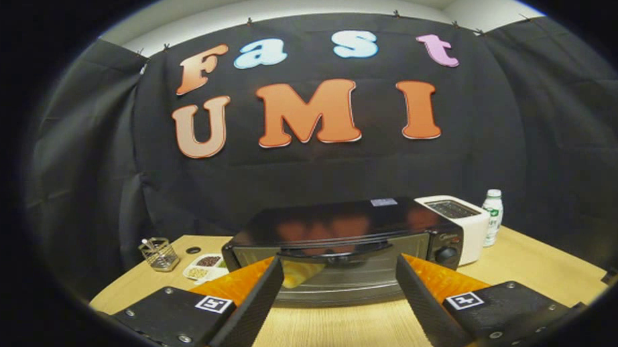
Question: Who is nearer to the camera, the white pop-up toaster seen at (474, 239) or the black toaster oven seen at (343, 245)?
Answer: black toaster oven

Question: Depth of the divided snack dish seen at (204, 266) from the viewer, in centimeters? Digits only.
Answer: 51.6

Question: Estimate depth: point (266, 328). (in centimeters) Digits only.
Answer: 27.5

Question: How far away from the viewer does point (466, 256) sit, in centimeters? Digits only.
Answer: 33.6

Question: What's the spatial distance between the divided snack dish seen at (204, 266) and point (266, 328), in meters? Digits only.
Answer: 0.327

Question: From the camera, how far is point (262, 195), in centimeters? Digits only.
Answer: 82.9

